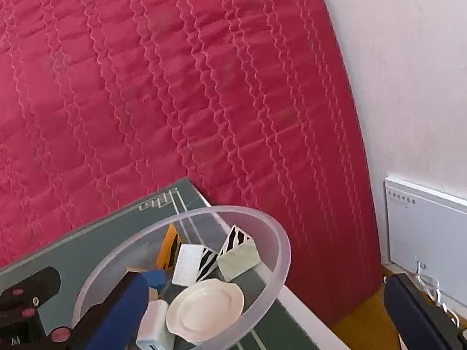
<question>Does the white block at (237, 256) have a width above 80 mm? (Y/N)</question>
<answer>N</answer>
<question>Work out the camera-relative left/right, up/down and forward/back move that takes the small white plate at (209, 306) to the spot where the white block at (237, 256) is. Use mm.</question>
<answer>Right 18 mm, up 30 mm, forward 49 mm</answer>
